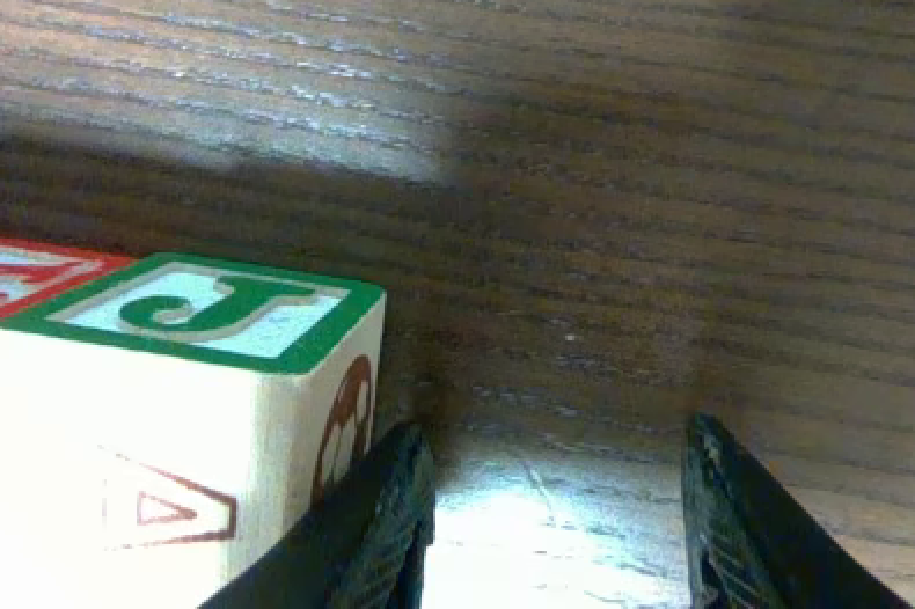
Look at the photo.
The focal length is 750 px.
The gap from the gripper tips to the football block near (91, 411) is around 5.2 centimeters.
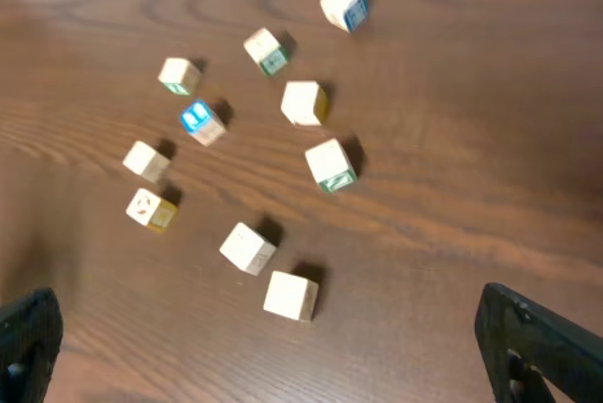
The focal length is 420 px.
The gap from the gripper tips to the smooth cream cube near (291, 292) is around 23.5 centimeters.
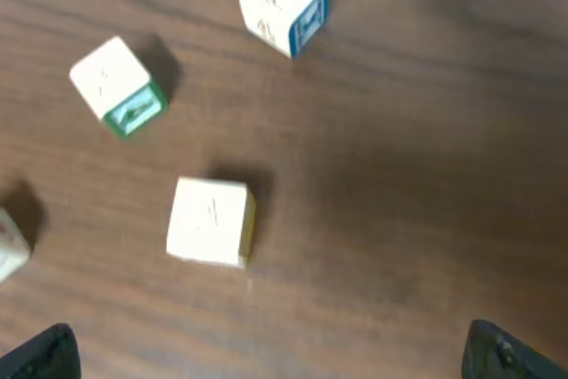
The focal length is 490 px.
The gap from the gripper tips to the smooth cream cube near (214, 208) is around 11.6 centimeters.
